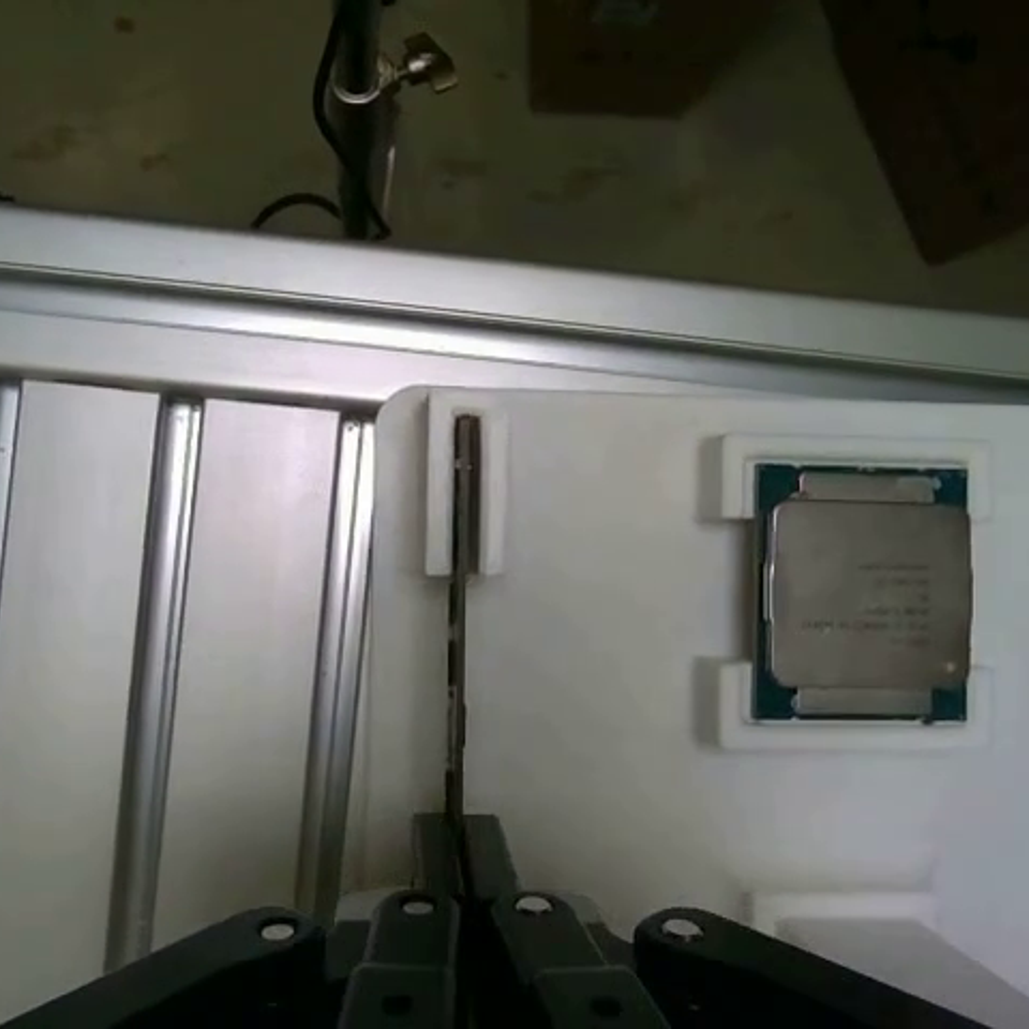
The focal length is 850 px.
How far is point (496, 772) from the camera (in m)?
0.18
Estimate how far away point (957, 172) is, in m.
1.00
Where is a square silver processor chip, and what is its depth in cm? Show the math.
Location: (871, 579)
Edges: (865, 709), (869, 501)
Size in pixels = sqrt((869 - 865)^2 + (709 - 501)^2) = 208 px
Actual size: about 4.2 cm
Depth = focal length * actual size / size in pixels = 850 * 4.2 / 208 = 17.2 cm
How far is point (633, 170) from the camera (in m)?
1.08
